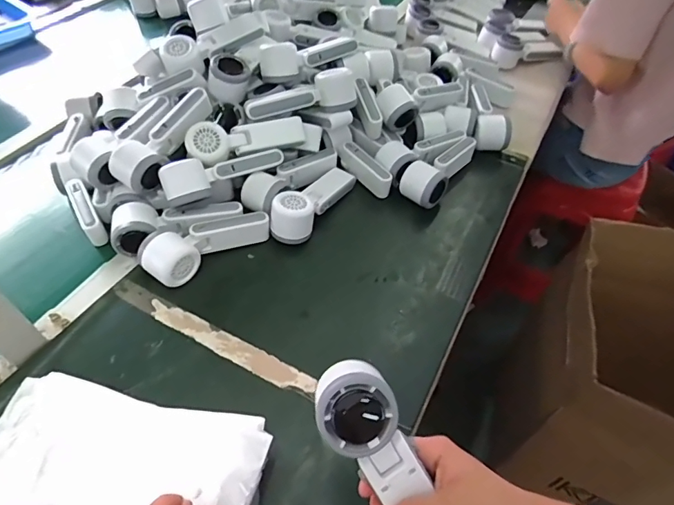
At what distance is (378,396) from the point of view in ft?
1.075

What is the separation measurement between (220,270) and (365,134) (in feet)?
1.071

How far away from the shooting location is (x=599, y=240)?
3.057 feet

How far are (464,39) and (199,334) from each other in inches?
35.53

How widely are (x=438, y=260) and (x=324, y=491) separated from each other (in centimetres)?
32.9

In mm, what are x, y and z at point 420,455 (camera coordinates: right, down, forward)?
(66, 160, 360)

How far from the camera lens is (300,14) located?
86.5 centimetres

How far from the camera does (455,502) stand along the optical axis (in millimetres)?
336

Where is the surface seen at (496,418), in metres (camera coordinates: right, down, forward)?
(0.409, 0.423, 1.161)

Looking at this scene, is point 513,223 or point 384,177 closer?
point 384,177

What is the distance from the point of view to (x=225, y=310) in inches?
22.47

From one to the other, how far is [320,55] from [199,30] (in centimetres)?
20.6

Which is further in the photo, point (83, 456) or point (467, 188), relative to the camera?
point (467, 188)

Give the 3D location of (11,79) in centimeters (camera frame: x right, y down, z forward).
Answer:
(-107.4, -57.3, 152.0)

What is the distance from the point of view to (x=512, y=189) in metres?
0.719

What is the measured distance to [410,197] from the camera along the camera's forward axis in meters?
0.697

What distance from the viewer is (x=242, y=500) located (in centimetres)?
40.0

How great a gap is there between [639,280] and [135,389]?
0.999 m

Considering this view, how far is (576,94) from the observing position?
97.3cm

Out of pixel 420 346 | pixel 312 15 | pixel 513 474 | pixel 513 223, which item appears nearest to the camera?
pixel 420 346

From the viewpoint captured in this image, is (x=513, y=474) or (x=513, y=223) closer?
(x=513, y=474)

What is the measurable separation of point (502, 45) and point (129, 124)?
73.7 cm

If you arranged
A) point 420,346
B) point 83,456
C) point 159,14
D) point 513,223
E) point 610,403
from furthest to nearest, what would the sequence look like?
point 513,223, point 159,14, point 610,403, point 420,346, point 83,456
